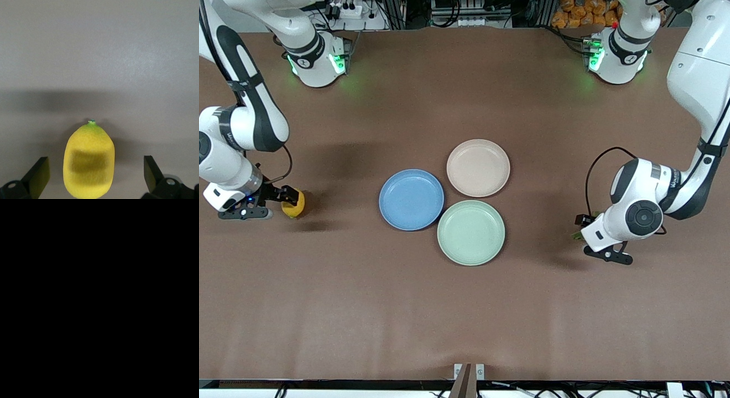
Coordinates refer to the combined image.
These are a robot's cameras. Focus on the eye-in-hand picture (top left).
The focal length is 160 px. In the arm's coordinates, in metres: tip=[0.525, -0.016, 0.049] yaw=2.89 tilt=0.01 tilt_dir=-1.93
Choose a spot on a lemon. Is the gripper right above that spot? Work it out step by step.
Lemon: pixel (88, 161)
Spot straight below the gripper: (97, 156)
Offset right in the picture ≈ -0.008 m
Offset up in the picture ≈ -0.004 m
Picture right, in the arm's axes = (cos(yaw), sin(yaw)) = (cos(2.89), sin(2.89)) = (-0.969, 0.249)
Picture up, in the arm's axes = (-sin(yaw), cos(yaw)) = (-0.249, -0.969)
Move = offset right * picture right + offset up * picture up = -0.008 * (-0.969, 0.249) + (-0.004) * (-0.249, -0.969) = (0.009, 0.002) m
Goal = tip + move = (0.525, -0.016) + (0.009, 0.002) = (0.534, -0.014) m
Length of the move = sqrt(0.009^2 + 0.002^2) = 0.009 m
Lined up (within 0.02 m)? 0.009 < 0.02, so yes
